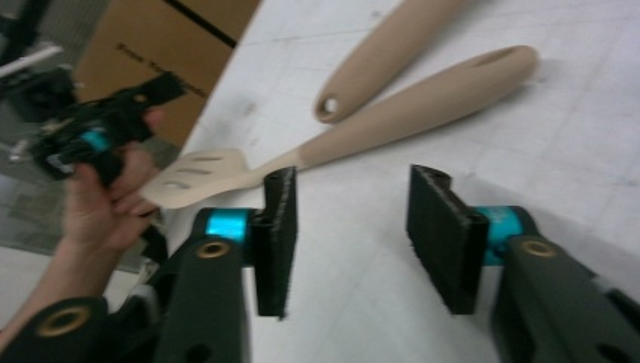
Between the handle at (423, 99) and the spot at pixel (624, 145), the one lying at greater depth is the handle at (423, 99).
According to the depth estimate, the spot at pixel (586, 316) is 4.8 centimeters from the camera.
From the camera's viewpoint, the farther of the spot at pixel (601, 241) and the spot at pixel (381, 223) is the spot at pixel (381, 223).
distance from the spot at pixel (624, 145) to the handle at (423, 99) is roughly 6.0 centimeters
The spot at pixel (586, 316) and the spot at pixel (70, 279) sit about 40.8 centimeters from each other.
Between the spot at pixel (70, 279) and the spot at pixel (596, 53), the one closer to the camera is the spot at pixel (596, 53).
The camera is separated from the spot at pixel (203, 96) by 179.1 centimeters.
